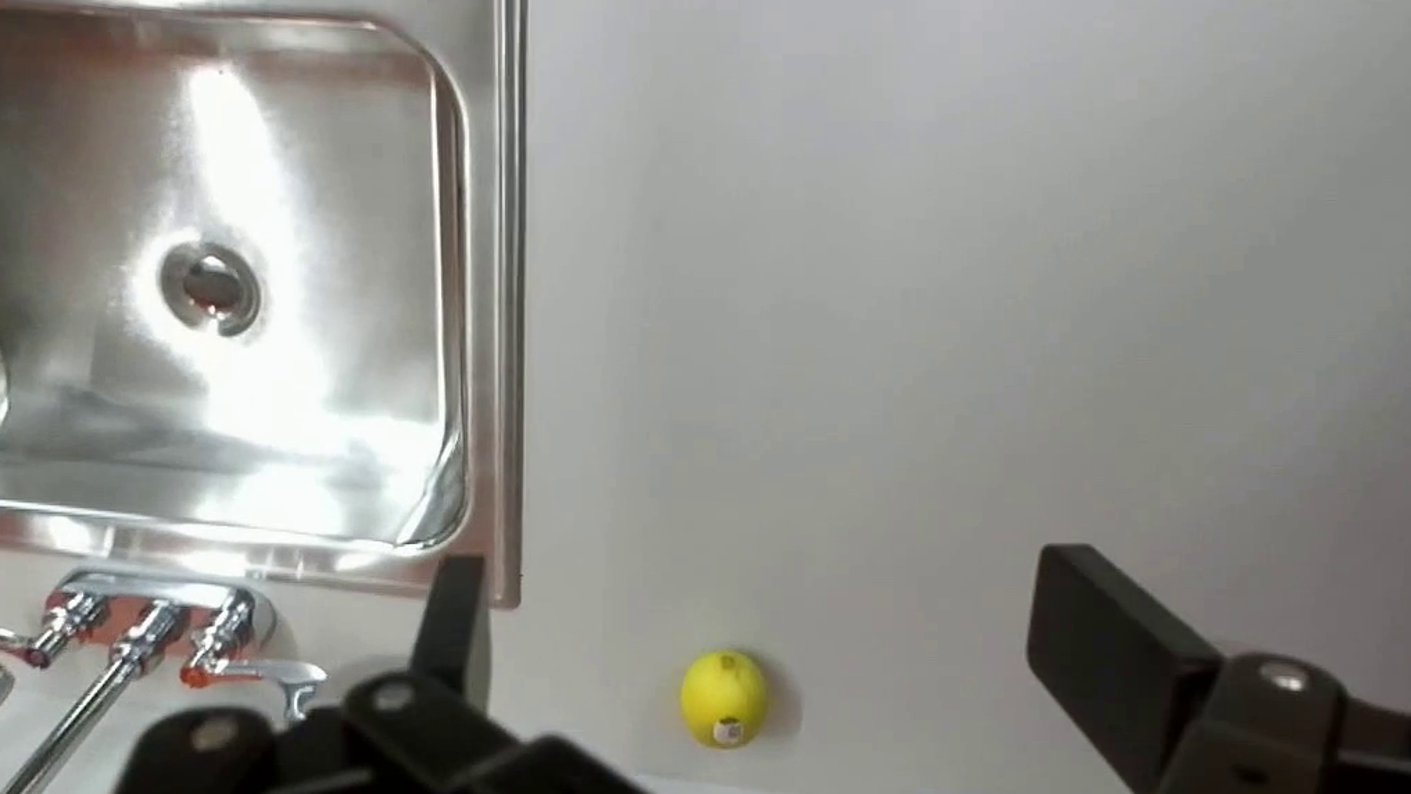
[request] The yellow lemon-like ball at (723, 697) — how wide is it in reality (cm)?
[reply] 5 centimeters.
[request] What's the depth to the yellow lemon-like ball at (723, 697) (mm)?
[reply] 612 millimeters.
